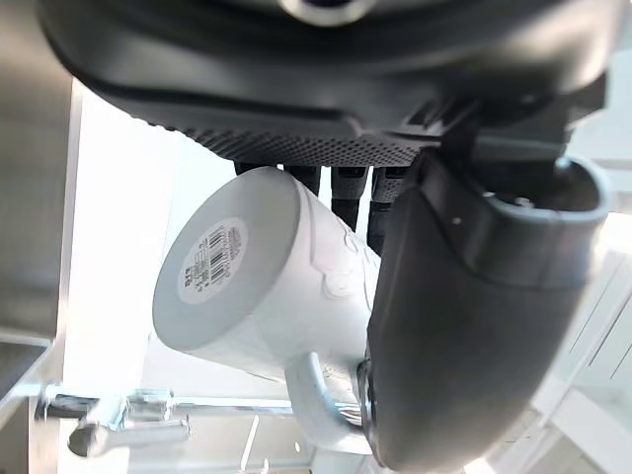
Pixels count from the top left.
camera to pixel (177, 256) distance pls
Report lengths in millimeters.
~103mm
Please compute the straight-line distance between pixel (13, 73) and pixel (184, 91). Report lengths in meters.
~0.329m
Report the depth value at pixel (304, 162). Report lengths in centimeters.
~9.3cm
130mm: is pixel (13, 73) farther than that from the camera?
yep
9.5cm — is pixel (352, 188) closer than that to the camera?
nope
